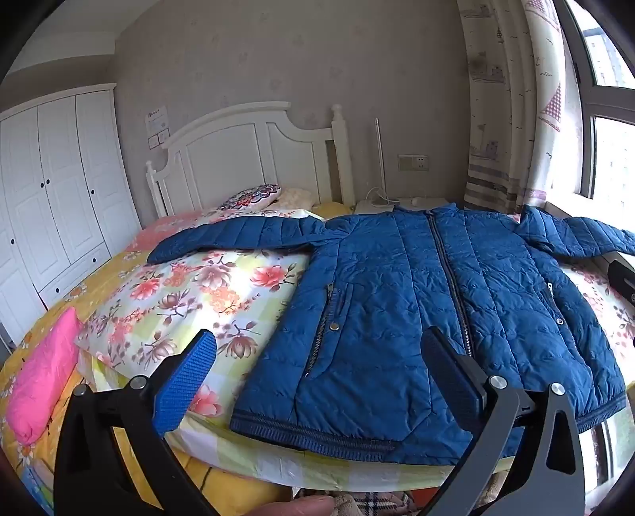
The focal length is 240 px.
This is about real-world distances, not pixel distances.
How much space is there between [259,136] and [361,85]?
0.659 m

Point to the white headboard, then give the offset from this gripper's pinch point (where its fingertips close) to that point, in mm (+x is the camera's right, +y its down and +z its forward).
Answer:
(246, 155), offset (-451, -701, 1237)

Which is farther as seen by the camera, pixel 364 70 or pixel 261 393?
pixel 364 70

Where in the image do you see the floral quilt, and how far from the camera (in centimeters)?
[191,290], 41.5 centimeters

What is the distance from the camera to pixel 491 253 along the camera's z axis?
40.3 cm

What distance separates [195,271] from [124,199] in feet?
6.860

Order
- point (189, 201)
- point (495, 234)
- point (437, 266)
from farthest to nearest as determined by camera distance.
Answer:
point (189, 201)
point (495, 234)
point (437, 266)

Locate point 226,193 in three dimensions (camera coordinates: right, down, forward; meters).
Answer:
(-0.628, -0.467, 1.527)

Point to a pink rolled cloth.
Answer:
(44, 373)

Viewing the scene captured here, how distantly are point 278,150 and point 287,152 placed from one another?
56 millimetres

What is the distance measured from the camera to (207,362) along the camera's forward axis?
0.323 ft

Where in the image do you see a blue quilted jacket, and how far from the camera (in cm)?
(417, 302), 33.5 cm

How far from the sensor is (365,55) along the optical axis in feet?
3.196

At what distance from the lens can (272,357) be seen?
288 millimetres

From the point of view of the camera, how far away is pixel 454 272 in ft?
1.242

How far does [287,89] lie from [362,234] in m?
1.155

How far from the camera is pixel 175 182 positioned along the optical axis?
1.568 meters

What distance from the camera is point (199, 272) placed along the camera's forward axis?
0.458 m

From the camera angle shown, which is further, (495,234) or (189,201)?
(189,201)

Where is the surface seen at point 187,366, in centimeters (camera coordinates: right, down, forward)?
(-5.3, 4.2, 8.2)

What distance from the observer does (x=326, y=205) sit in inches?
53.86

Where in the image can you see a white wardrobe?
(52, 191)
